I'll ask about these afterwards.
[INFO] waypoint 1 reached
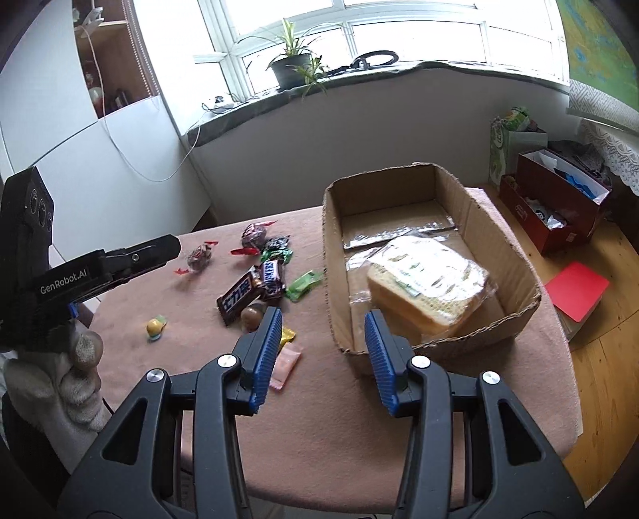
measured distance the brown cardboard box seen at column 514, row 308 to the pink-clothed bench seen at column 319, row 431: 8.0 inches
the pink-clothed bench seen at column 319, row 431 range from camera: 6.5 inches
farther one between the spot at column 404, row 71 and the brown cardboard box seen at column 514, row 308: The spot at column 404, row 71
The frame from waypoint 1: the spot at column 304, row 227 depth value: 15.4 inches
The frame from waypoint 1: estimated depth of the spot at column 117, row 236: 19.7 inches
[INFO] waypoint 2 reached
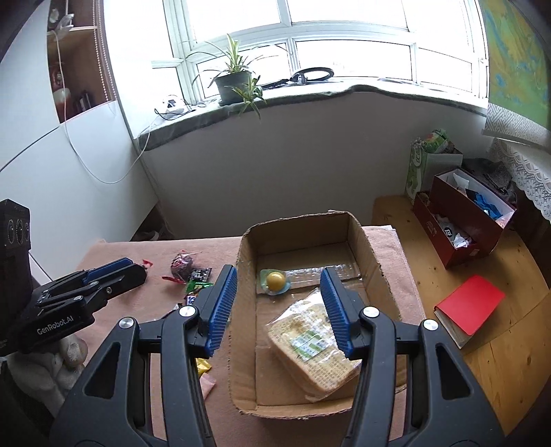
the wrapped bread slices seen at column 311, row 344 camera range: 7.6 inches
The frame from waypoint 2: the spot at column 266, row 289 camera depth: 11.5 inches
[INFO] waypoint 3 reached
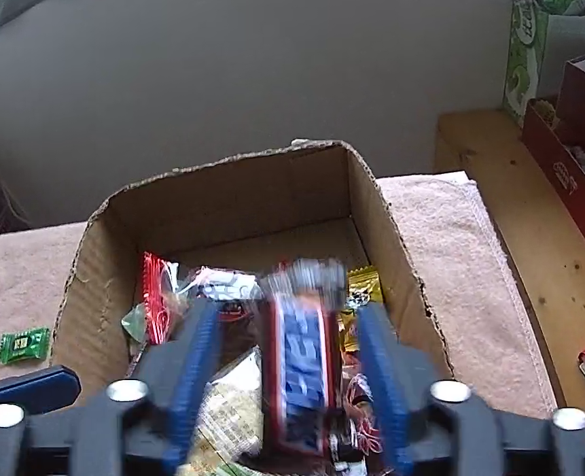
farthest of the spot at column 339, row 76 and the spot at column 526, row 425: The spot at column 339, row 76
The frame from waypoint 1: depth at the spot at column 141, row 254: 5.1 inches
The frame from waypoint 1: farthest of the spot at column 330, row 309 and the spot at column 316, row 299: The spot at column 316, row 299
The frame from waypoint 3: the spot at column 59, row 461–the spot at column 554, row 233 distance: 25.1 inches
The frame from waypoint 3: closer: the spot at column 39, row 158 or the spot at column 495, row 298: The spot at column 495, row 298
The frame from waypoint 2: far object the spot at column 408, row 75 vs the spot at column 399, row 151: The spot at column 408, row 75
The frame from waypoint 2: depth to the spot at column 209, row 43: 39.9 inches
